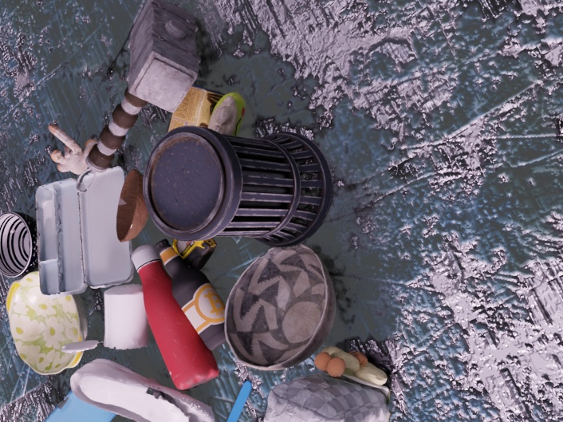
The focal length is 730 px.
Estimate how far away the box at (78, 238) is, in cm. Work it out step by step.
Edges: (83, 174), (83, 292)
Real size ≈ 20.1 cm
Size in the image = 292 − 174 = 118 px
Distance from the camera = focal length × real size / size in the image = 730 × 20.1 / 118 = 124.3 cm
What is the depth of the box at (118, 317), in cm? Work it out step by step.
Edges: (63, 346), (146, 345)
Real size ≈ 13.8 cm
Size in the image = √((146 − 63)² + (346 − 345)²) = 83 px
Distance from the camera = focal length × real size / size in the image = 730 × 13.8 / 83 = 121.4 cm
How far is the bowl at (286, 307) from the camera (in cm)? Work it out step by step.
Edges: (276, 247), (276, 370)
Real size ≈ 17.0 cm
Size in the image = 370 − 247 = 123 px
Distance from the camera = focal length × real size / size in the image = 730 × 17.0 / 123 = 100.9 cm
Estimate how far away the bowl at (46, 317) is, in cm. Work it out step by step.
Edges: (36, 271), (36, 373)
Real size ≈ 18.5 cm
Size in the image = 373 − 271 = 102 px
Distance from the camera = focal length × real size / size in the image = 730 × 18.5 / 102 = 132.4 cm
